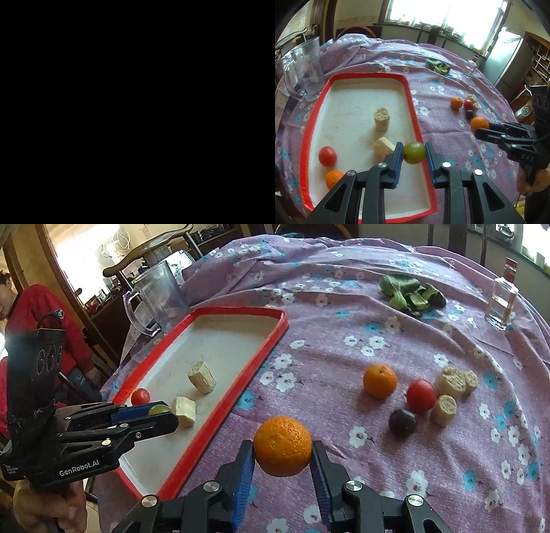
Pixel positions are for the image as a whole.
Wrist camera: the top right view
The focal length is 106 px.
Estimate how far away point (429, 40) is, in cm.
115.5
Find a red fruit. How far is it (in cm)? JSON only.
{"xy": [327, 156], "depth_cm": 10.9}
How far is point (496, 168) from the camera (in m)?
0.20
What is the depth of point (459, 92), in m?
0.35
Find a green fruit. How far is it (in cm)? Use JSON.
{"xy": [414, 152], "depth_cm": 10.6}
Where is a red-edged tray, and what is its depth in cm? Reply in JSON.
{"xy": [412, 106], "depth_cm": 21.0}
